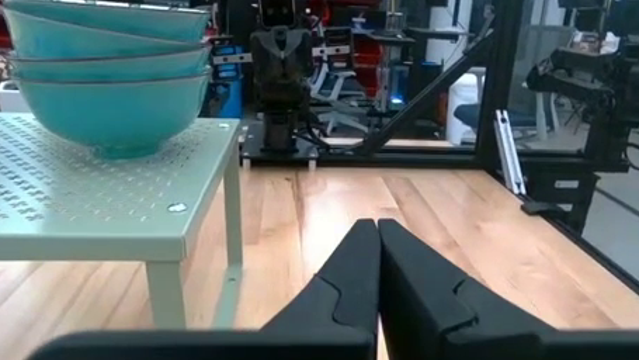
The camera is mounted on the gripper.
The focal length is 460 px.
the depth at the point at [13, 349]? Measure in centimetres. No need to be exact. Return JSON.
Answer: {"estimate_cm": 34}
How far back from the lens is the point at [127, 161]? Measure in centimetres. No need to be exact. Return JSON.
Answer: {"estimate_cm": 29}
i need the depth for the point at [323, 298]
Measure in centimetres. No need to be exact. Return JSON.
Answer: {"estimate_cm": 7}
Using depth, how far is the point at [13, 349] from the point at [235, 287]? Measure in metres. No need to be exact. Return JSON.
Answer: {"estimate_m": 0.17}
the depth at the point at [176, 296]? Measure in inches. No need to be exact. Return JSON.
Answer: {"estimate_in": 8}
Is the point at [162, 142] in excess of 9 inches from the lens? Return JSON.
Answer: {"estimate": true}
